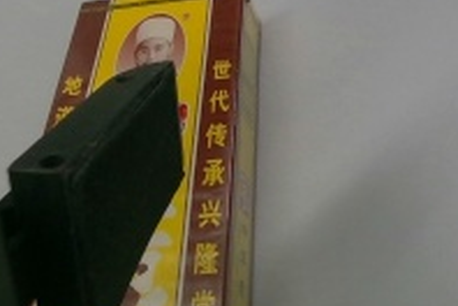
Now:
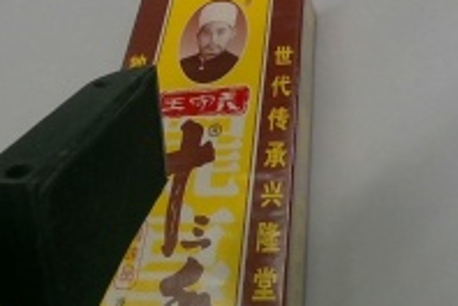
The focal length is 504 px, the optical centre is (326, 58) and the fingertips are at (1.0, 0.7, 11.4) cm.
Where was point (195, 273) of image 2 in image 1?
[132, 301]
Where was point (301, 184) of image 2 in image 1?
[244, 201]
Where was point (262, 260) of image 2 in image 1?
[200, 283]
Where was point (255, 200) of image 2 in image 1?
[193, 221]
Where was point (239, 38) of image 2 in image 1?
[177, 53]
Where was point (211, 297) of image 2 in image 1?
out of view
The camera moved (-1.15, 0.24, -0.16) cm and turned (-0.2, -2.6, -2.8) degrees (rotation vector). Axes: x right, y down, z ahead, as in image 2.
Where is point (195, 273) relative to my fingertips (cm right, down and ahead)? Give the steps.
In image 1: (132, 301)
Lens distortion: small
With the camera's turn undone = (132, 301) rotated by (0.2, 2.6, 2.8) degrees = (147, 286)
Disparity in x = 147 - 195 = -48 px
Pixels from centre = 147 - 326 = -179 px
Depth = (focal length * move right - pixels from centre * move ahead) / disparity = (504 * (-1.15) - (-179) * (-0.16)) / (-48) = (-579.6 - 28.64) / (-48) = -608.24 / (-48) = 12.7 cm
Right of the camera = (x - centre x) * depth / focal length = (195 - 326) * 12.7 / 504 = -3.3 cm
Down from the camera = (y - centre y) * depth / focal length = (273 - 58) * 12.7 / 504 = 5.4 cm
From the fingertips = (right, down, depth) - fingertips = (-3.3, 5.4, 12.7) - (1.0, 0.7, 11.4) = (-4.3, 4.7, 1.3) cm
Would closing now pinch that exact spot? no
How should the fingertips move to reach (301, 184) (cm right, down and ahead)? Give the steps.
In image 1: (244, 201)
Lens distortion: small
With the camera's turn undone = (244, 201) rotated by (0.2, 2.6, 2.8) degrees = (261, 195)
Disparity in x = 261 - 301 = -40 px
Pixels from centre = 261 - 326 = -65 px
Depth = (focal length * move right - pixels from centre * move ahead) / disparity = (504 * (-1.15) - (-65) * (-0.16)) / (-40) = (-579.6 - 10.4) / (-40) = -590 / (-40) = 14.8 cm
Right of the camera = (x - centre x) * depth / focal length = (301 - 326) * 14.8 / 504 = -0.7 cm
Down from the camera = (y - centre y) * depth / focal length = (184 - 58) * 14.8 / 504 = 3.7 cm
From the fingertips = (right, down, depth) - fingertips = (-0.7, 3.7, 14.8) - (1.0, 0.7, 11.4) = (-1.7, 3.0, 3.4) cm
Would closing now pinch that exact spot? no
